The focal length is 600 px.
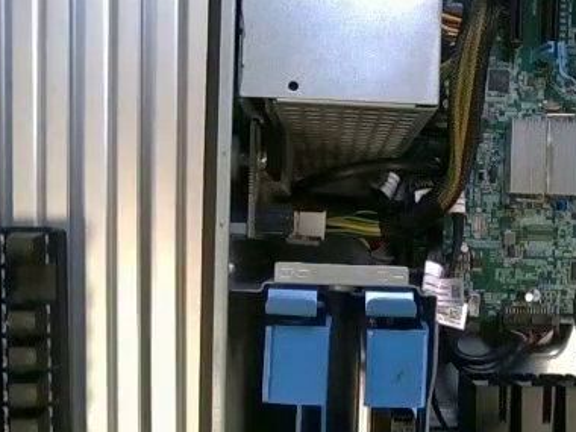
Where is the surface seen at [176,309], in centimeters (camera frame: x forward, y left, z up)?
(36.3, 6.6, -5.7)

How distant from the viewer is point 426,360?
0.638 feet

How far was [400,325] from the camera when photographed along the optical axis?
0.20 metres

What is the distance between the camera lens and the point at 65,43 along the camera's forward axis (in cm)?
37.5

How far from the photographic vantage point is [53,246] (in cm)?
34.6

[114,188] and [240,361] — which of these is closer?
[240,361]

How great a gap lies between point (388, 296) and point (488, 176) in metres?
0.17

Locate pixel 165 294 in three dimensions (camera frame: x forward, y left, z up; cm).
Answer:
(36.4, 7.2, -4.7)

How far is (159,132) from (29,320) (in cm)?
12.7

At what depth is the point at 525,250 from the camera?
1.074 ft

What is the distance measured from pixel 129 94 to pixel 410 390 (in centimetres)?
25.7

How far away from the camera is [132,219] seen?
1.204ft

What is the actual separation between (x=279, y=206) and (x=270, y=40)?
0.06 metres

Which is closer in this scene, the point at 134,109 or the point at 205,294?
the point at 205,294

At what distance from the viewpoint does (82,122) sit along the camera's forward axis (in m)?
0.37

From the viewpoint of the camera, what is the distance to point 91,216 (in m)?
0.37

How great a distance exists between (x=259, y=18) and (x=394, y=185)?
0.16 m

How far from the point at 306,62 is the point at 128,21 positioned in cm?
21.7

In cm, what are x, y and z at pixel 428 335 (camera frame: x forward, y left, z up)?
(19.7, -4.8, -4.1)

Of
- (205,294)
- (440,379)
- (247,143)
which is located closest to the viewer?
(205,294)

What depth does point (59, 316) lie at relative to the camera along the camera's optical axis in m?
0.34

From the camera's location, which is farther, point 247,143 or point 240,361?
point 247,143

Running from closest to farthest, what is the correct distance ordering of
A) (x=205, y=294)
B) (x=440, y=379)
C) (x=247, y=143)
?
(x=205, y=294)
(x=247, y=143)
(x=440, y=379)
